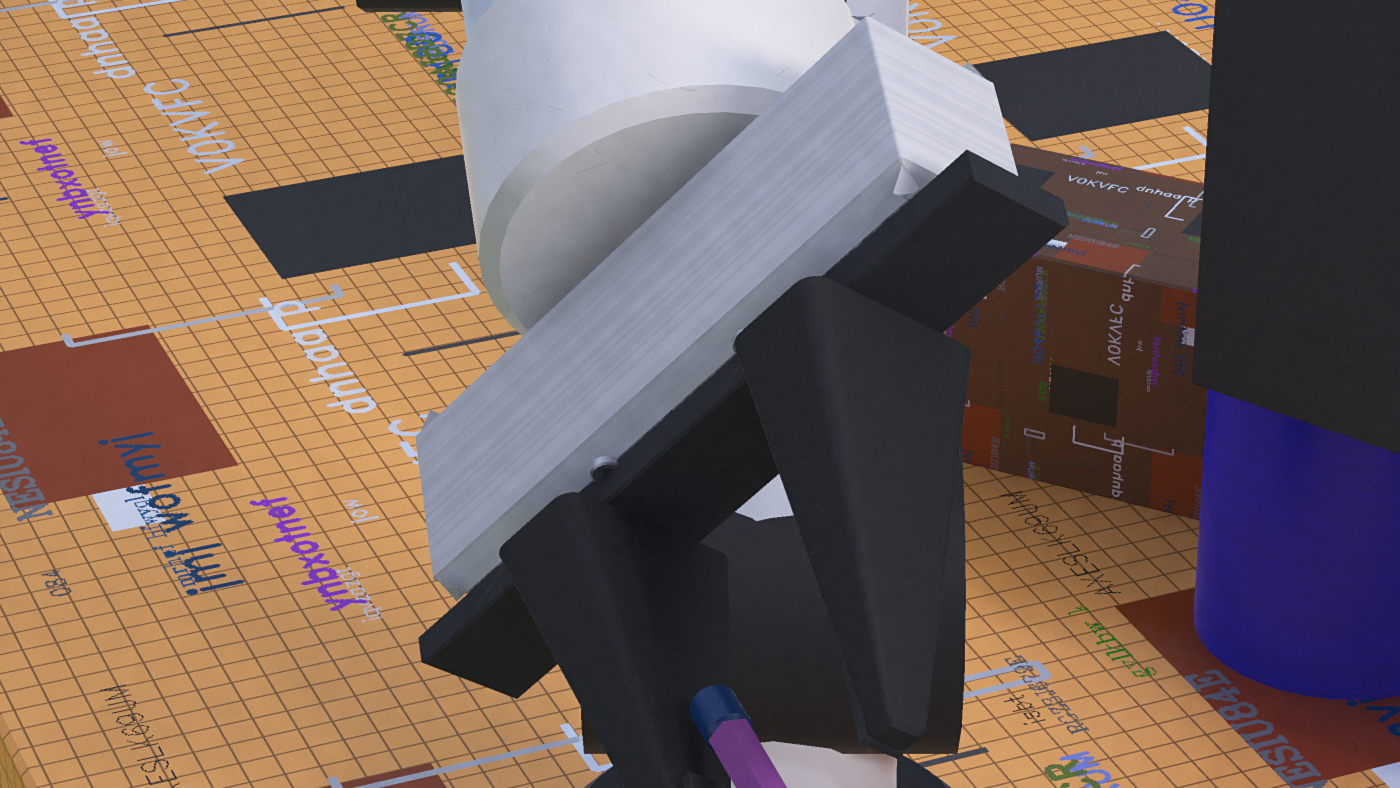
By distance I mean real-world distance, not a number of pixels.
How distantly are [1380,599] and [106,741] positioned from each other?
0.339 meters

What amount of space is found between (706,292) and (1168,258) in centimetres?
55.9

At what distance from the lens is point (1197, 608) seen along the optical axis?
3.662 feet

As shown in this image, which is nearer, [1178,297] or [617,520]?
[617,520]

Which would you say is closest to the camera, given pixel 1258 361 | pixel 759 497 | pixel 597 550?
pixel 597 550

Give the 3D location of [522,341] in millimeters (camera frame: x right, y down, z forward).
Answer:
(-28, -8, 649)

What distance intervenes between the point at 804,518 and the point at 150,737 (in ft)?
1.721

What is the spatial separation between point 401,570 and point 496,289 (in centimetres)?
50.8

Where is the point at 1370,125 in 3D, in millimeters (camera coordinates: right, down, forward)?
(157, -63, 950)

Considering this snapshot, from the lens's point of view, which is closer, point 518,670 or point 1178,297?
point 518,670

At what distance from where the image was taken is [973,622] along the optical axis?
112.3 centimetres

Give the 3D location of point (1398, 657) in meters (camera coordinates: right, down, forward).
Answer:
(0.186, 0.070, 1.084)

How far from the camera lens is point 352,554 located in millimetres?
1157

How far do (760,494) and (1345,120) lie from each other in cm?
17.2

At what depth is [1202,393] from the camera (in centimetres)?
115.2

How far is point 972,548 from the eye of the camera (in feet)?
3.801

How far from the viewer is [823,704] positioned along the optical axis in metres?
0.910

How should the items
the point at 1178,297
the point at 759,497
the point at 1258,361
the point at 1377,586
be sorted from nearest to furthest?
the point at 759,497 < the point at 1258,361 < the point at 1377,586 < the point at 1178,297

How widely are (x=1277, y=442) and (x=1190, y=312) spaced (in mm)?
91

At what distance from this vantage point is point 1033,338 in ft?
3.842

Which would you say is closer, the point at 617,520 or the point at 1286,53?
the point at 617,520

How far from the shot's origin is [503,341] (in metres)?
1.271

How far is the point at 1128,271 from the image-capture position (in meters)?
1.149
